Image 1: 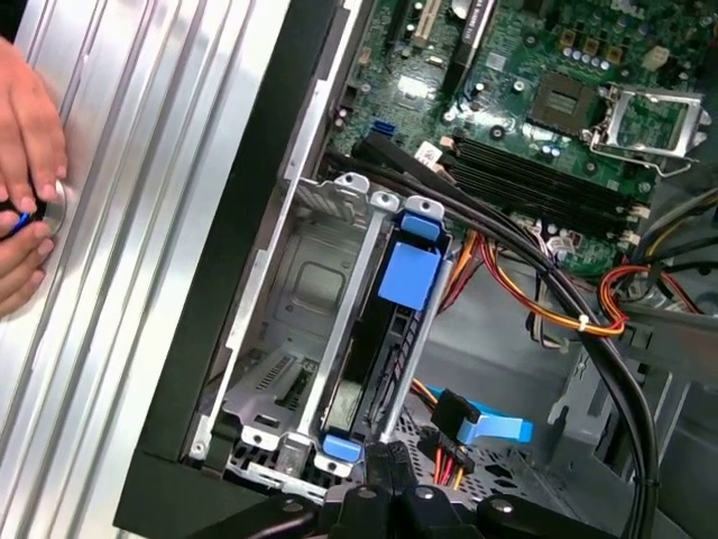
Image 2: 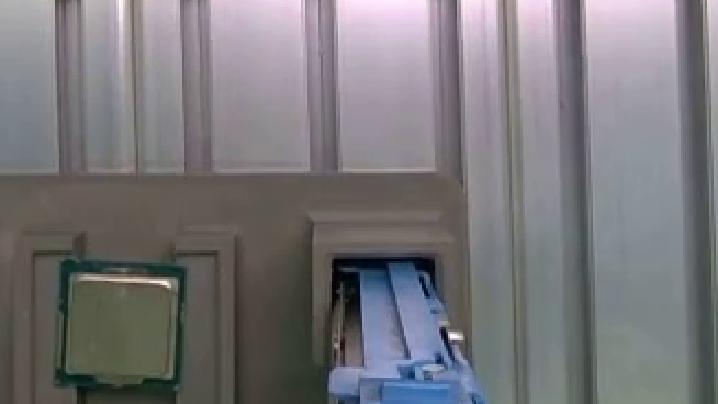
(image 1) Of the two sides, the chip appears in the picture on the right.
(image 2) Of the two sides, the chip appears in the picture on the left.
